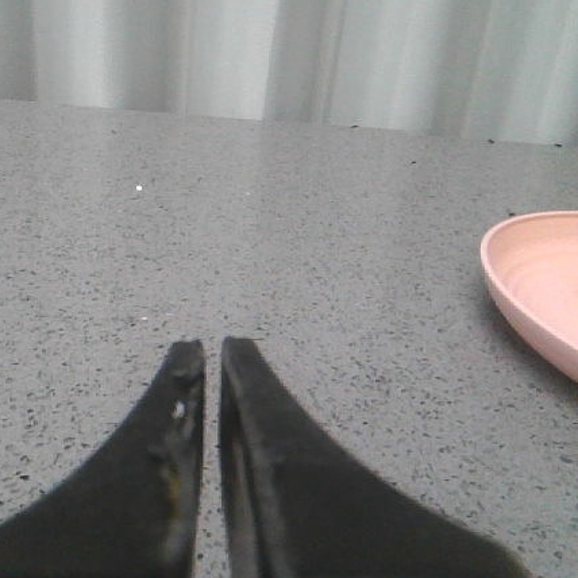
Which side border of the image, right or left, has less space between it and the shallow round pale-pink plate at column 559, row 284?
right
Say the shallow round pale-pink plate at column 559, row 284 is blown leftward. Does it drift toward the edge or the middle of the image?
the middle
